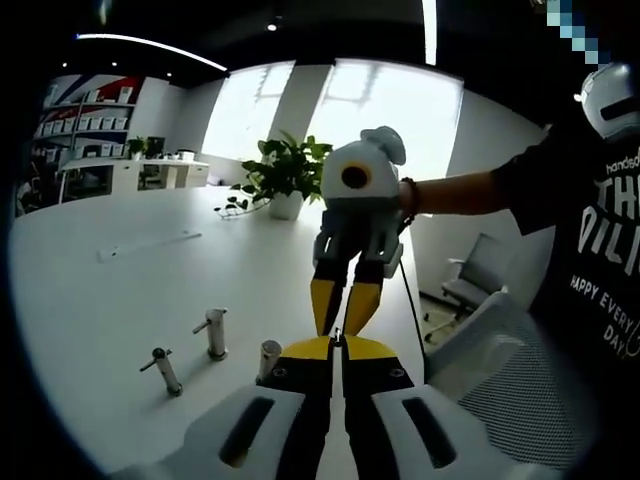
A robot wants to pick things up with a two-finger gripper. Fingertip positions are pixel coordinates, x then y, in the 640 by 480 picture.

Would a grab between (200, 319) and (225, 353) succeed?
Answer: Yes

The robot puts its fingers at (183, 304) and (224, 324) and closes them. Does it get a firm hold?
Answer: No

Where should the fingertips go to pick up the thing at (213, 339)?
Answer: [[182, 333], [245, 341]]

